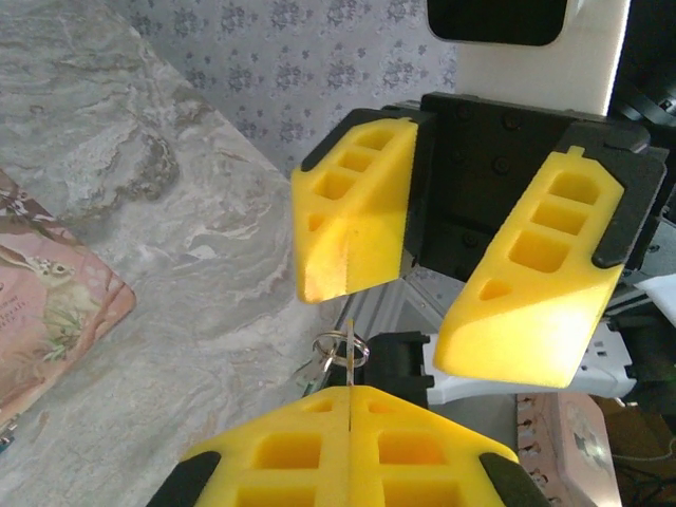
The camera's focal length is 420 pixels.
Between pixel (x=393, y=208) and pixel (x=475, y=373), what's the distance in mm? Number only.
60

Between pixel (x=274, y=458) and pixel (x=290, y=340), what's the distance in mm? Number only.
467

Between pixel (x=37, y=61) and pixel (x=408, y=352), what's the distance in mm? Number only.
540

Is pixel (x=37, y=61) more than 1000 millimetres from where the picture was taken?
no

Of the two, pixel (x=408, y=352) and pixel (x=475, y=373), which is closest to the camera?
pixel (x=475, y=373)

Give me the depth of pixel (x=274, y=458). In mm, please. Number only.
72

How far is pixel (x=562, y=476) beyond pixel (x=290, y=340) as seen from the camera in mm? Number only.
81

